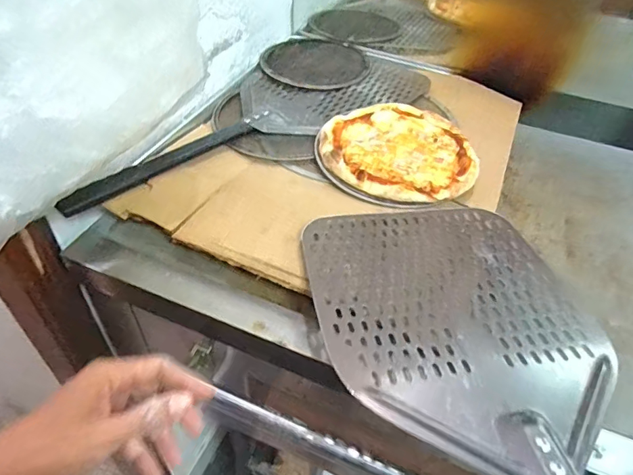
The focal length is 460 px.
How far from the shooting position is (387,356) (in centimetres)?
43.5

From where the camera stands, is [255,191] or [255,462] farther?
[255,462]

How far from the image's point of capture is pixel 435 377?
0.420 m

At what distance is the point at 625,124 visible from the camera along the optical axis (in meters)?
0.926

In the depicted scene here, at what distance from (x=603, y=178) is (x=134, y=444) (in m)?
0.780

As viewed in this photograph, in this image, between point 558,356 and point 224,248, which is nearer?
point 558,356

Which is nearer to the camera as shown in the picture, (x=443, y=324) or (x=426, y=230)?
(x=443, y=324)

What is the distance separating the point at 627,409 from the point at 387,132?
0.473 metres

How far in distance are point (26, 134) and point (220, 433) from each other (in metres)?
1.211

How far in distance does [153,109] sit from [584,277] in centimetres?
56.7

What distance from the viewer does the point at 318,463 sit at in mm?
1031

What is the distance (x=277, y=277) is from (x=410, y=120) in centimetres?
37.2

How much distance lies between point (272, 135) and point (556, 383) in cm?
52.4

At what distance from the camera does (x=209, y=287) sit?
0.566 m

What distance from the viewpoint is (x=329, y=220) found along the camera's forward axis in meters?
0.591

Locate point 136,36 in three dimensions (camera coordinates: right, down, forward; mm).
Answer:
(-163, -183, 416)

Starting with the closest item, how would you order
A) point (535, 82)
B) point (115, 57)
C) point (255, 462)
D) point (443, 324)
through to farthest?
1. point (115, 57)
2. point (443, 324)
3. point (535, 82)
4. point (255, 462)

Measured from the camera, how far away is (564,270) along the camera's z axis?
610 millimetres

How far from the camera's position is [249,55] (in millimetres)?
884

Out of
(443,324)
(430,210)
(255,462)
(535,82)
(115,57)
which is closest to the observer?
(115,57)

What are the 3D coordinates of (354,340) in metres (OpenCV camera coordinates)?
(0.037, 0.101, 0.447)

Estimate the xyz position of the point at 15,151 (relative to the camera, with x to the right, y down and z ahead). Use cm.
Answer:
(-25.3, -7.2, 38.5)

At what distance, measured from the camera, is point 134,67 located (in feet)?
1.398
